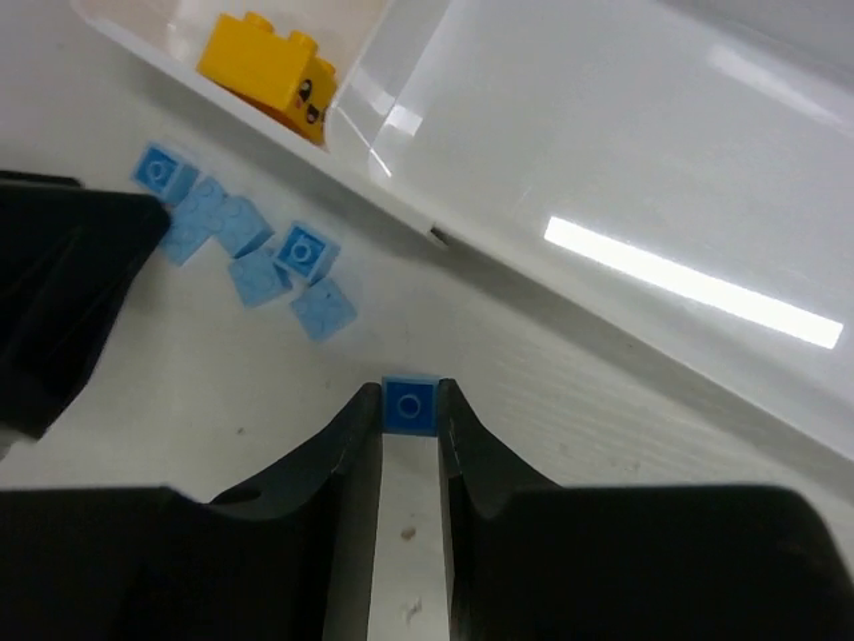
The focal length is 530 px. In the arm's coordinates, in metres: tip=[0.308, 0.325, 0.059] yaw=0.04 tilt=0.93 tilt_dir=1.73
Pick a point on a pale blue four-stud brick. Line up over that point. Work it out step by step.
Pale blue four-stud brick: at (307, 254)
Where the gripper would land: (411, 392)
Offset right in the image ≈ -0.038 m
Offset up in the image ≈ 0.045 m
Image right, in the arm's axes = (cos(yaw), sin(yaw)) = (cos(0.04), sin(0.04)) = (0.999, 0.040)
Image up, in the arm's axes = (-sin(yaw), cos(yaw)) = (-0.040, 0.999)
Move = offset right * image right + offset up * image up = -0.038 * (0.999, 0.040) + 0.045 * (-0.040, 0.999) = (-0.040, 0.043) m
New position = tip + move = (0.308, 0.325) + (-0.040, 0.043) = (0.268, 0.368) m
Length of the move = sqrt((-0.040)^2 + 0.043^2) = 0.059 m
Lined up before moving (within 0.02 m)? 0.059 >= 0.02, so no
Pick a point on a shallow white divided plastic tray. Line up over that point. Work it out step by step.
Shallow white divided plastic tray: at (647, 154)
Where the gripper would land: (411, 392)
Offset right in the image ≈ 0.071 m
Offset up in the image ≈ 0.073 m
Image right, in the arm's axes = (cos(yaw), sin(yaw)) = (cos(0.04), sin(0.04)) = (0.999, 0.040)
Image up, in the arm's axes = (-sin(yaw), cos(yaw)) = (-0.040, 0.999)
Move = offset right * image right + offset up * image up = 0.071 * (0.999, 0.040) + 0.073 * (-0.040, 0.999) = (0.068, 0.076) m
New position = tip + move = (0.308, 0.325) + (0.068, 0.076) = (0.376, 0.401) m
Length of the move = sqrt(0.068^2 + 0.076^2) = 0.102 m
Lined up before moving (within 0.02 m)? 0.102 >= 0.02, so no
